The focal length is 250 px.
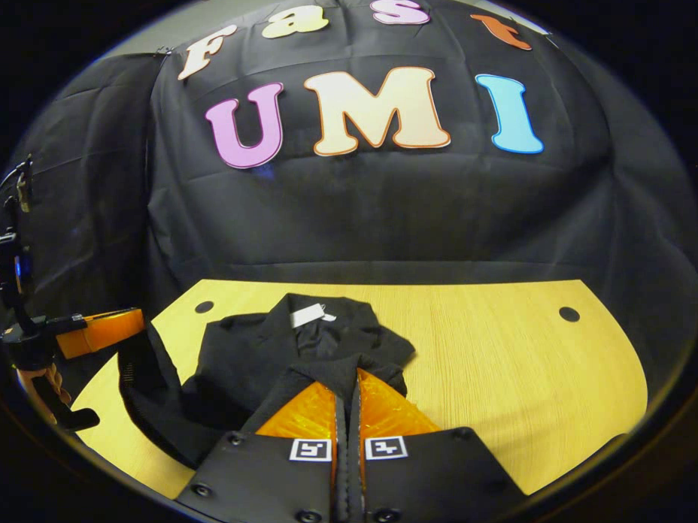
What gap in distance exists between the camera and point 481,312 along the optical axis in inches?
15.54

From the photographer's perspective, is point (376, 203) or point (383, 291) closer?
point (383, 291)

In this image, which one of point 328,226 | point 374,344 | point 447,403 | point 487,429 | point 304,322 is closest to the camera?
point 487,429

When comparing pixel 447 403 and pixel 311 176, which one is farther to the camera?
pixel 311 176

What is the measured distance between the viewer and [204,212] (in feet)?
2.380

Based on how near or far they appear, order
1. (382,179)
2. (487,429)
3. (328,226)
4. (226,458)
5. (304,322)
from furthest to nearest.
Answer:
(328,226)
(382,179)
(304,322)
(487,429)
(226,458)

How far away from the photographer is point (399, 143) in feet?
1.824

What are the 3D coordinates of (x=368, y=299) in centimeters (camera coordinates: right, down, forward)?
(3.9, 8.4, 48.6)

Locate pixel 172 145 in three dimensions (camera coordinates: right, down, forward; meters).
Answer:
(-0.594, -0.480, 0.603)

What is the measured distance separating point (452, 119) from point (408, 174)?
0.218 meters

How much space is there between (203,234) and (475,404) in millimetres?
913

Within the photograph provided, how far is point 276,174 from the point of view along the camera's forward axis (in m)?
0.642

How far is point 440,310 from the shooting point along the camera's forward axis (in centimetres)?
42.0

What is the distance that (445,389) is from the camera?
0.258 meters

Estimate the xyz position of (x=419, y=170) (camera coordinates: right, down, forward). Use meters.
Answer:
(0.178, -0.267, 0.578)

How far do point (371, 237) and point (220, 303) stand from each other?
1.428ft

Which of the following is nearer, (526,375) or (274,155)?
(526,375)

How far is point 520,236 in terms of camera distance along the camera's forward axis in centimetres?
59.7

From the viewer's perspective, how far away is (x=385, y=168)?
59.1 centimetres

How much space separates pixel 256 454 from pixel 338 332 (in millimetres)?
326

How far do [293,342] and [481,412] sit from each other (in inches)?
11.55

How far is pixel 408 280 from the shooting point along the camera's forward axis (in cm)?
72.3

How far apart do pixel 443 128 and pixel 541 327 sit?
21.69 inches
